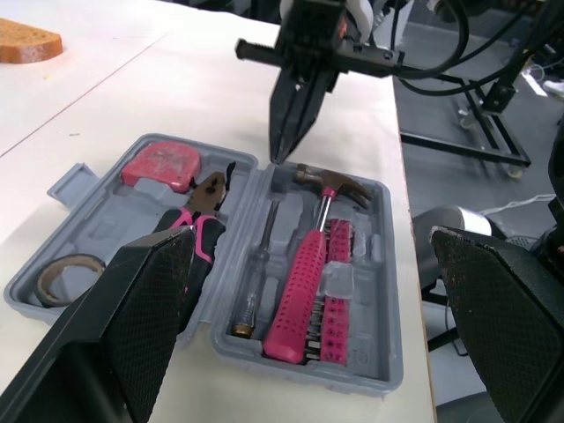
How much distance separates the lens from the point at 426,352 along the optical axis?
233 mm

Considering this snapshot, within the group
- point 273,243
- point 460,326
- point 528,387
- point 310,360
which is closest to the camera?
point 528,387

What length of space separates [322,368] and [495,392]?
139mm

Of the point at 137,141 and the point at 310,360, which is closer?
the point at 310,360

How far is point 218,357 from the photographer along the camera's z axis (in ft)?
0.649

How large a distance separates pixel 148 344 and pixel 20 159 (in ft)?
1.088

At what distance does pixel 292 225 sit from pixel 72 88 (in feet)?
1.093

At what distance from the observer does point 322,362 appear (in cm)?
20.4

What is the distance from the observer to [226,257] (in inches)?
9.80

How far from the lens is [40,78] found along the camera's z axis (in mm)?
424

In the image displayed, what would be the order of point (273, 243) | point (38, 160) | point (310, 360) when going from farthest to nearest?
1. point (38, 160)
2. point (273, 243)
3. point (310, 360)

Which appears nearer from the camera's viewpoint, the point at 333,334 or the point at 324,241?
the point at 333,334

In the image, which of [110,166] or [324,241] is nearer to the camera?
[324,241]

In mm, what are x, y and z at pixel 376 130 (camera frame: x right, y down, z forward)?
(121, -100, 447)

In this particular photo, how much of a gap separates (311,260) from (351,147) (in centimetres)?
19.7

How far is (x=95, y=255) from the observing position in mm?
245

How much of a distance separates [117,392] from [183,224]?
21.6cm

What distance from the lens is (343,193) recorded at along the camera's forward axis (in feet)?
1.052

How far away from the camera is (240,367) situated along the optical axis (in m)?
0.205

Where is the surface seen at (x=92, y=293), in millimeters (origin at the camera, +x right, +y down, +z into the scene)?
(-34, 15, 62)

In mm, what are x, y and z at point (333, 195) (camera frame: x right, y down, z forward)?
(45, -12, 308)

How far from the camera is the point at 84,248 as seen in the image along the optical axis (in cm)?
24.7

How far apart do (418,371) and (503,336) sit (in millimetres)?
175
